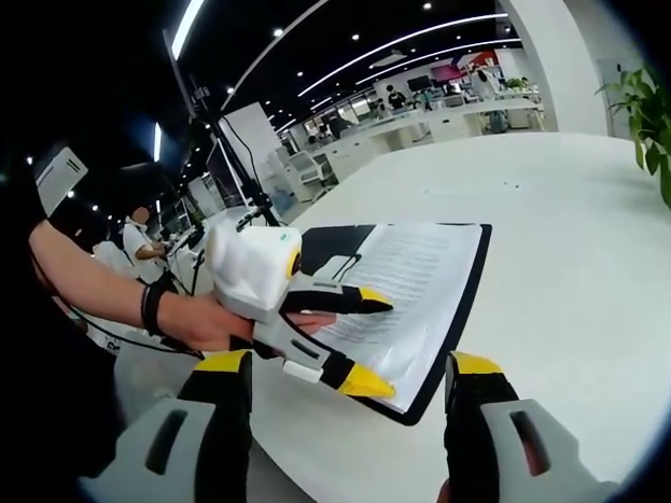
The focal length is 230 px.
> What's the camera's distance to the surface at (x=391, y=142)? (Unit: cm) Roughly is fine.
285 centimetres.
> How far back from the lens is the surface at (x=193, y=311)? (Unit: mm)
187 millimetres.
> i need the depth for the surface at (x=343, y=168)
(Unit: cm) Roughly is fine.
291 centimetres.
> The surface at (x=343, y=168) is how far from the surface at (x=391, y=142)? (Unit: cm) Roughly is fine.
79 centimetres.
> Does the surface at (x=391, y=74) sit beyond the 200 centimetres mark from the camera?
Yes.
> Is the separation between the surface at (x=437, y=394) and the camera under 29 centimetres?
Yes.
